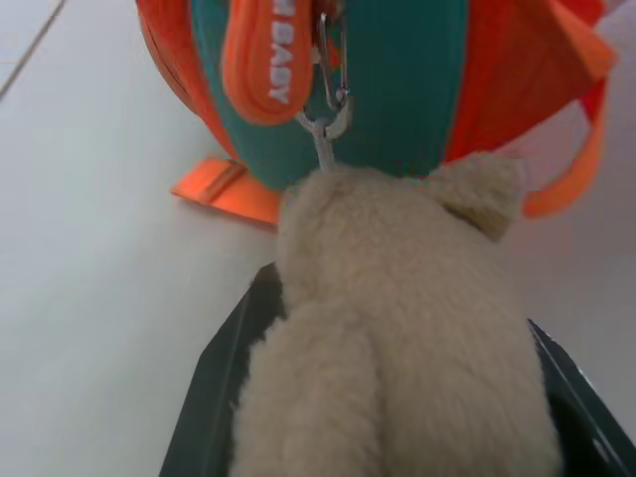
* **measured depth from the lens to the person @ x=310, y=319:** no person in view
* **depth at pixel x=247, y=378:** 60 millimeters
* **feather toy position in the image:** no feather toy in view
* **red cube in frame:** nope
